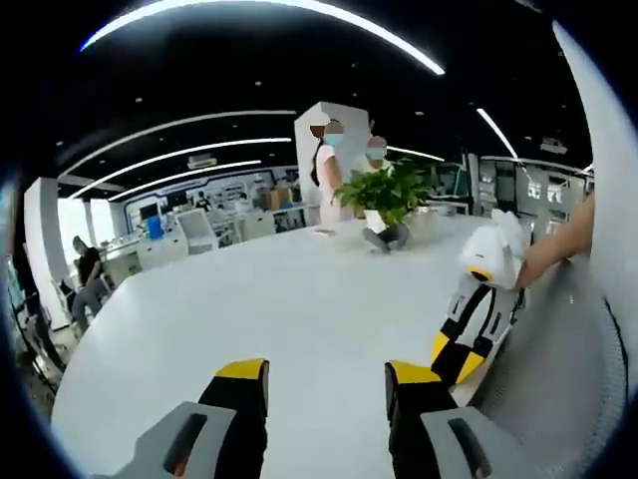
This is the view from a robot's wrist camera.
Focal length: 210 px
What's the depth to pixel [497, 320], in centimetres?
Around 18.0 cm.
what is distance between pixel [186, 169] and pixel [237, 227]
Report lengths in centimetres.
Just about 298.6 cm.
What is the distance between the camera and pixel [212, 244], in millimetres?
That's 1861 mm.
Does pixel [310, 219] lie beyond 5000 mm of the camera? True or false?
False.
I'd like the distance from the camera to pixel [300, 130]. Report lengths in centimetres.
Close to 316.4 cm.
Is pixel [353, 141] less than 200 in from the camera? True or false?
True.
